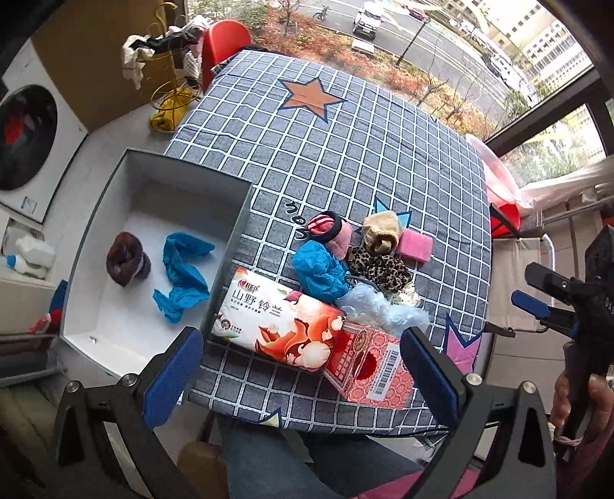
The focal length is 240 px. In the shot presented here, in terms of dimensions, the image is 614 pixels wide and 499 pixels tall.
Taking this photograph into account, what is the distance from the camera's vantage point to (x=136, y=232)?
0.315 metres

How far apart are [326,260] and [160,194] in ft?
0.957

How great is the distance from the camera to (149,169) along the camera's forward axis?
29.2cm

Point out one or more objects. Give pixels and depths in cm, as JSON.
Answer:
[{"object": "white box", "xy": [104, 326], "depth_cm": 27.7}, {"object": "table", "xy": [345, 154], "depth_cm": 41.8}, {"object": "dark rolled sock", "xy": [127, 265], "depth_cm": 25.1}, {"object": "red carton", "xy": [368, 369], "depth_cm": 21.0}, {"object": "leopard scrunchie", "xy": [380, 267], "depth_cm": 35.5}, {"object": "black cuff", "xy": [334, 230], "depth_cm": 33.6}]

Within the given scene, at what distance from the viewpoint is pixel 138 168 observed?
28.3 cm

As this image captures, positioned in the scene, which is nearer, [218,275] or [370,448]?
[218,275]

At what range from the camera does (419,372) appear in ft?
0.277

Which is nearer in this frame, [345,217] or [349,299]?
[349,299]

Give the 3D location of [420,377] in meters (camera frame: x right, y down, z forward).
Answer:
(0.051, 0.049, 0.082)

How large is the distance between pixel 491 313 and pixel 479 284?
21.62 inches

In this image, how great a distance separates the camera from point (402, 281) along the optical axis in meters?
0.342

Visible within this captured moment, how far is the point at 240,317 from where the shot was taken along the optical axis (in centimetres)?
27.5

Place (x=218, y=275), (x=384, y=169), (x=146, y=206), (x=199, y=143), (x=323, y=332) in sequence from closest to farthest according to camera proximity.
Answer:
1. (x=218, y=275)
2. (x=323, y=332)
3. (x=146, y=206)
4. (x=199, y=143)
5. (x=384, y=169)

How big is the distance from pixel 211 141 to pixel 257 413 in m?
0.463

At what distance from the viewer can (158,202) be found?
330 millimetres

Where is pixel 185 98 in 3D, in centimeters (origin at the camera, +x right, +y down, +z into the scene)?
(-58.5, -82.6, 87.4)

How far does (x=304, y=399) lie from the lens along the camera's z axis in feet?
1.078

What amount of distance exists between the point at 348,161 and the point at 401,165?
12.9 cm
